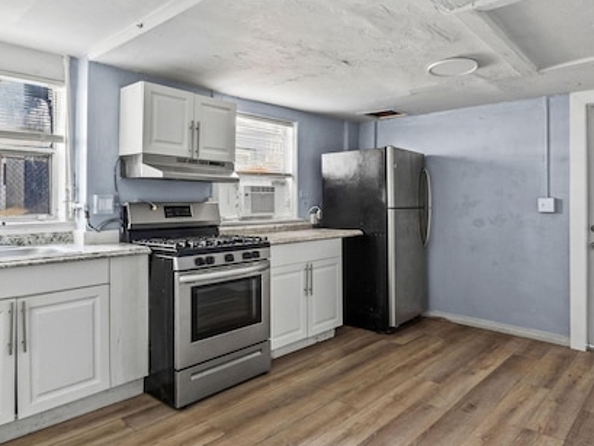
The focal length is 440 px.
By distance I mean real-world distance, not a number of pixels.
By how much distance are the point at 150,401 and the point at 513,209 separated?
339 cm

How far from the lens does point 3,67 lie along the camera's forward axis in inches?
106

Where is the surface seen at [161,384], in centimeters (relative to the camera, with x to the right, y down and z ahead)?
(-80, 95, 268)

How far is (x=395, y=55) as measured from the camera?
110 inches

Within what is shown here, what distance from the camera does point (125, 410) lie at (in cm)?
259

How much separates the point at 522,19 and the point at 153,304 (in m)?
2.62

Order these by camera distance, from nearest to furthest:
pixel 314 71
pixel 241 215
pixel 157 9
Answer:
1. pixel 157 9
2. pixel 314 71
3. pixel 241 215

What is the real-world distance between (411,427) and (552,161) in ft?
8.75

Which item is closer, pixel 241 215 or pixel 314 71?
pixel 314 71

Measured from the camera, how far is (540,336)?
3.93 m

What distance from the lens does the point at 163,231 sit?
126 inches

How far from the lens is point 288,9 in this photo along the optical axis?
2119mm

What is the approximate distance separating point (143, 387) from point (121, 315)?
1.71ft

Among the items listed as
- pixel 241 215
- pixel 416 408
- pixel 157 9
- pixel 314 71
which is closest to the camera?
pixel 157 9

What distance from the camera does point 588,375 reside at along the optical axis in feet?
10.4

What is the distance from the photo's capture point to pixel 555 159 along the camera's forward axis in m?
3.82

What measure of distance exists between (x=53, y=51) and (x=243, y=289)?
2026mm

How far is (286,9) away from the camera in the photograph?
2119 mm

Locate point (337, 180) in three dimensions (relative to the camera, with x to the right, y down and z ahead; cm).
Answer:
(41, -43, 443)

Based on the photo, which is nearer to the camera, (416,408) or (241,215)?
(416,408)

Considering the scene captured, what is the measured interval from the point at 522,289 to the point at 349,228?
5.34ft

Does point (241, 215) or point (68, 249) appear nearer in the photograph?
point (68, 249)

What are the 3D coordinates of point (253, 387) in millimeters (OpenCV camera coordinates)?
(-282, 1052, 2921)
